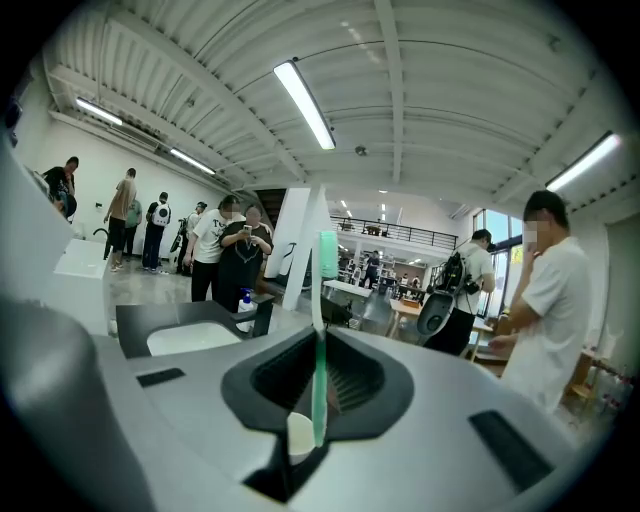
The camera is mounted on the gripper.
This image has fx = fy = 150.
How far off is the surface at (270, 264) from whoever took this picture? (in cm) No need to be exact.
308 centimetres
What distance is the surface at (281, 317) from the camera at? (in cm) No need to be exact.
227 centimetres
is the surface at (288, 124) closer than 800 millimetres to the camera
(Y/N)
N
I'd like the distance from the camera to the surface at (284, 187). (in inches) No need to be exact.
121 inches
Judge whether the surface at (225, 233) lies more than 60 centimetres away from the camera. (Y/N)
Y
